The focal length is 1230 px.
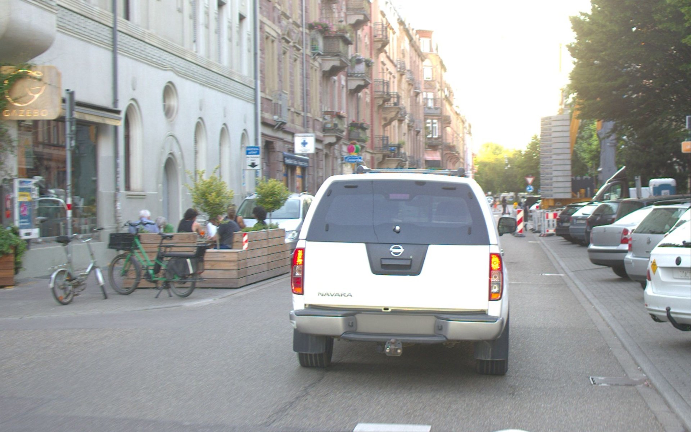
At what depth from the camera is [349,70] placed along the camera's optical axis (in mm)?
59410

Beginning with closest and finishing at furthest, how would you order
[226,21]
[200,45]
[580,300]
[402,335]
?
[402,335]
[580,300]
[200,45]
[226,21]

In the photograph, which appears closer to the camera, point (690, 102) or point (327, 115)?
point (690, 102)

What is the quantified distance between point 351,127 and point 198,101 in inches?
997

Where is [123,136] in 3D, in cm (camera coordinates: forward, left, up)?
(2678, 477, 161)

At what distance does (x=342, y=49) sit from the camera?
5676 cm

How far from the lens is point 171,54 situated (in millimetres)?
30569

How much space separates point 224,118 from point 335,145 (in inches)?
854

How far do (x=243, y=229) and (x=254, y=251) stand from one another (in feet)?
5.21

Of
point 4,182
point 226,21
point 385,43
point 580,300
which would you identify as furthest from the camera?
point 385,43

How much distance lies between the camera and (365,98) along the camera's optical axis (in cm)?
6922

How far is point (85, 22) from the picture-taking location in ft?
80.4

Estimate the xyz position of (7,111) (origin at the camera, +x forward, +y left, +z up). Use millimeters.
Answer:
(20006, 5444, 1620)

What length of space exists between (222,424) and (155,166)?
21.4m

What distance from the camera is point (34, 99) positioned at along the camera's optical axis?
2006 centimetres

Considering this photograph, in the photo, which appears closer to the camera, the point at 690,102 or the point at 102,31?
the point at 102,31

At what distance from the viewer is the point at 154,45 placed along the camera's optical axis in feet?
95.6

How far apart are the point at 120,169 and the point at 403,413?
18709 mm

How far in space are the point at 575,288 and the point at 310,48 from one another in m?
31.1

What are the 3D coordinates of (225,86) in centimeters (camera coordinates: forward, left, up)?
(3619, 347, 364)

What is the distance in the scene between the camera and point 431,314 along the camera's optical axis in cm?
975

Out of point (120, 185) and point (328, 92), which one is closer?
point (120, 185)

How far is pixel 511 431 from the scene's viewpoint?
8.26m
